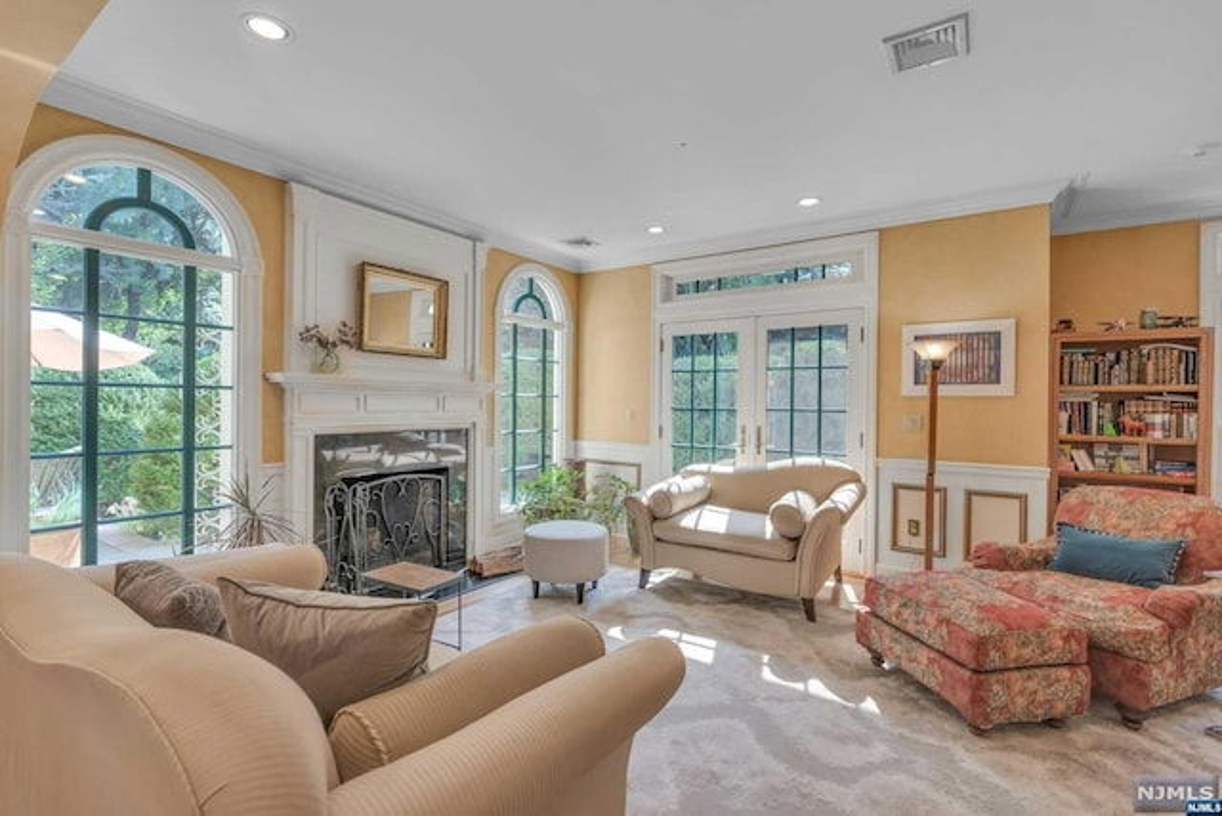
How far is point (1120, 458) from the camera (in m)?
3.852
